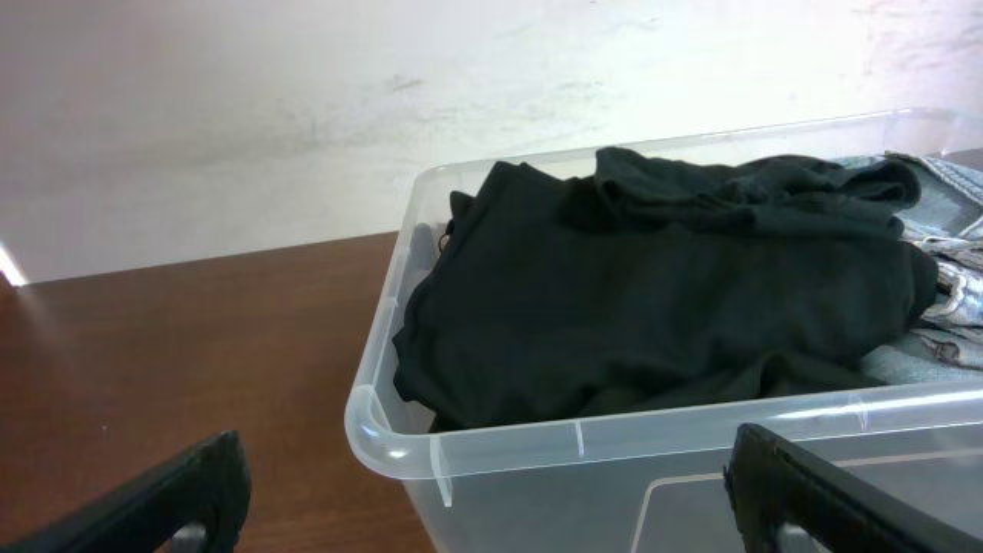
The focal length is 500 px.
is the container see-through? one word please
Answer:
yes
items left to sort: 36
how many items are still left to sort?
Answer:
36 items
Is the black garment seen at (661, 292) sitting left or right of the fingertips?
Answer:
right
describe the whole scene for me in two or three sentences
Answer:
a clear plastic bin sits on a brown surface in front of a scuffed white wall. inside it there's a crumpled black cloth item, with some blue denim next to it on the right. two dark gripper fingers poke in from the bottom of the view.
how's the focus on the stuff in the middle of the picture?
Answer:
fairly clear, a little soft
